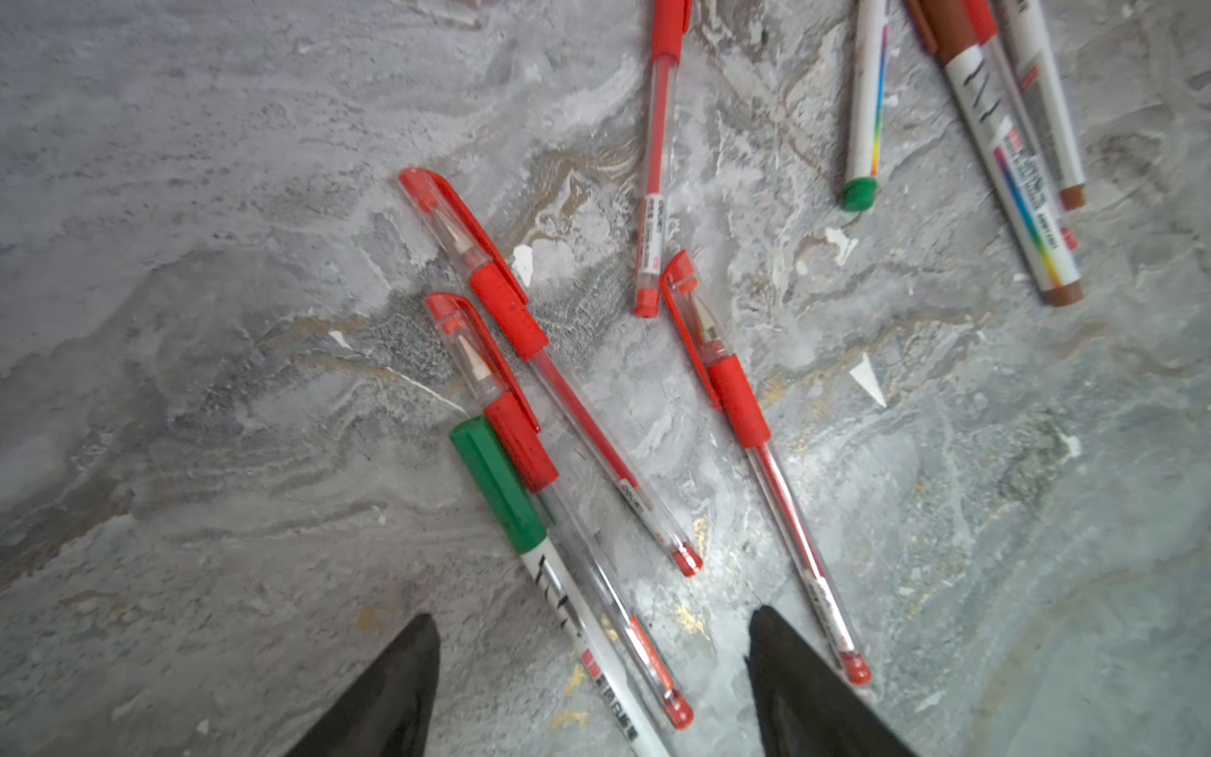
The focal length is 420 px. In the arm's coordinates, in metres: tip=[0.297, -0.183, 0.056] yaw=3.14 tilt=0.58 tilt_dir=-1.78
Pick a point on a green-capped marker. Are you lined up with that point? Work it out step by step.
Green-capped marker: pixel (569, 609)
Spot straight below the gripper: (577, 567)
Gap right in the image: about -0.003 m
Gap up in the image: about -0.009 m
Image right, in the arm's axes = (cos(yaw), sin(yaw)) = (cos(3.14), sin(3.14)) = (-1.000, 0.002)
Image up, in the arm's axes = (-sin(yaw), cos(yaw)) = (-0.002, -1.000)
Move = gap right * image right + gap up * image up = -0.003 * (-1.000, 0.002) + (-0.009) * (-0.002, -1.000) = (0.003, 0.009) m
Target = tip + move = (0.297, -0.183) + (0.003, 0.009) = (0.300, -0.174) m
Length of the move = sqrt(0.003^2 + 0.009^2) = 0.009 m
Lined up (within 0.02 m)? 0.009 < 0.02, so yes
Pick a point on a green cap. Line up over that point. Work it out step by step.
Green cap: pixel (499, 484)
Spot straight below the gripper: (577, 567)
Gap right in the image: about -0.024 m
Gap up in the image: about 0.027 m
Image right, in the arm's axes = (cos(yaw), sin(yaw)) = (cos(3.14), sin(3.14)) = (-1.000, 0.002)
Image up, in the arm's axes = (-sin(yaw), cos(yaw)) = (-0.002, -1.000)
Move = gap right * image right + gap up * image up = -0.024 * (-1.000, 0.002) + 0.027 * (-0.002, -1.000) = (0.024, -0.027) m
Target = tip + move = (0.297, -0.183) + (0.024, -0.027) = (0.321, -0.210) m
Length of the move = sqrt(0.024^2 + (-0.027)^2) = 0.036 m
Lined up to begin with (within 0.02 m)? 0.036 >= 0.02, so no
